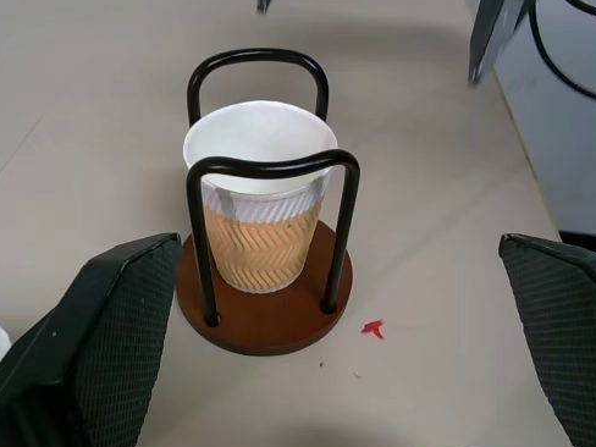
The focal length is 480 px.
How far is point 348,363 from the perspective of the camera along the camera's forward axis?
25.9 cm

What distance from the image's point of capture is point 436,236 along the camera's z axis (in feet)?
1.044

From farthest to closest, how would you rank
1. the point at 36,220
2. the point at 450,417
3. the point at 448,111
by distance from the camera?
the point at 448,111, the point at 36,220, the point at 450,417

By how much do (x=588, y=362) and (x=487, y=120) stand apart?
1.201 feet

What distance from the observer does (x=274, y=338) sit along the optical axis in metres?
0.257

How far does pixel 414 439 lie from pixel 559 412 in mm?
169

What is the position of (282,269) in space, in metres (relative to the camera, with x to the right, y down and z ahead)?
(-0.008, 0.024, 0.256)

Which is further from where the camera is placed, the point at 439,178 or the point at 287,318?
the point at 439,178

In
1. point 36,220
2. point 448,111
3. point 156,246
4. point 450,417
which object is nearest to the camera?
point 156,246

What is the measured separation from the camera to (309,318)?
0.870ft

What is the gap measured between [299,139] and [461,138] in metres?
0.196

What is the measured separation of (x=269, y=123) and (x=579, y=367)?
0.195m

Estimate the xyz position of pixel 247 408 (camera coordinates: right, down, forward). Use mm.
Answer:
(-25, 92, 240)

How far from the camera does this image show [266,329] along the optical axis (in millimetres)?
260

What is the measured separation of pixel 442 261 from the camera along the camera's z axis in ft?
1.000

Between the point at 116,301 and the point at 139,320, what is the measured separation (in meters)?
0.010

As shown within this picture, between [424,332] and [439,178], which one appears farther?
[439,178]

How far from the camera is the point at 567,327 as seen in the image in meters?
0.080

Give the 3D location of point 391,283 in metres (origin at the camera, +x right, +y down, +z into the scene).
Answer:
(0.056, 0.036, 0.292)

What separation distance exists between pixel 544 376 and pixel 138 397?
0.235 feet

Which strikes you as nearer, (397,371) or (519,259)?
(519,259)

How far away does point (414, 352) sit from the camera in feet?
0.870

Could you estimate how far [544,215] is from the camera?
13.24 inches
